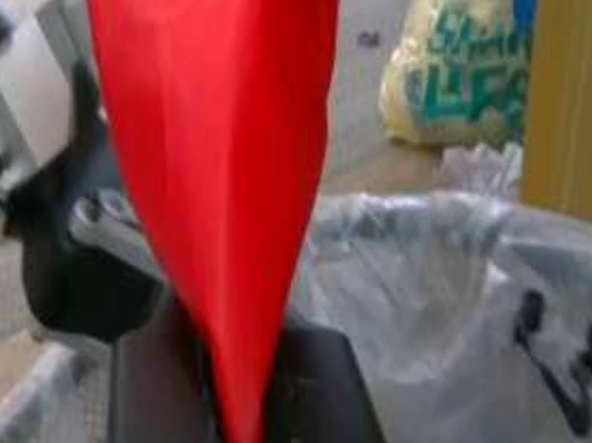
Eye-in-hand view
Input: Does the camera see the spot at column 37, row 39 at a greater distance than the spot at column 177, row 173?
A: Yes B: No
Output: A
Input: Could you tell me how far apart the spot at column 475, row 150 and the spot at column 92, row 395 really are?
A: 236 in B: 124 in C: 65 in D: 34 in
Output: D
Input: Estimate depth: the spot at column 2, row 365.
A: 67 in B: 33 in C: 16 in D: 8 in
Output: B
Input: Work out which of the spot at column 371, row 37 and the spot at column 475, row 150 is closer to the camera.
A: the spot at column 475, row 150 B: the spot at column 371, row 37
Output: A
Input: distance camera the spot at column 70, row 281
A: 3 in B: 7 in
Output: B
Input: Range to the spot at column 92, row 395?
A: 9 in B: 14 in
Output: A
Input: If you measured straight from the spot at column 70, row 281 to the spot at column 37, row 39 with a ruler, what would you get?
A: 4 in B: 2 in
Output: B
